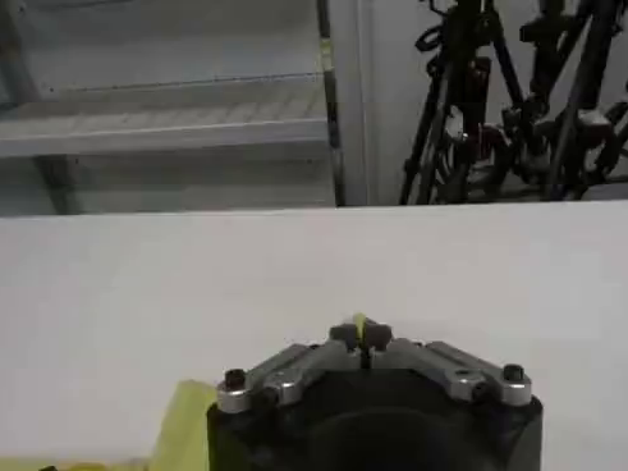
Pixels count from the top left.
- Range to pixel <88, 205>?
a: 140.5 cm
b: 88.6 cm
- a
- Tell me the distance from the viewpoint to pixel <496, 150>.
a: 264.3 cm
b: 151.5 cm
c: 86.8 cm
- c
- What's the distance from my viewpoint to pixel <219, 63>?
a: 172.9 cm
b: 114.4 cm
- b
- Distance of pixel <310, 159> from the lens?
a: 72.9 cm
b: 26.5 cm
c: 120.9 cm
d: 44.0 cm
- c
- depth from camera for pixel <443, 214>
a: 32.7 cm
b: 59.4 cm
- a
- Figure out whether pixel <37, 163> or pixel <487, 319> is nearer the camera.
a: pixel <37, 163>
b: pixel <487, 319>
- b
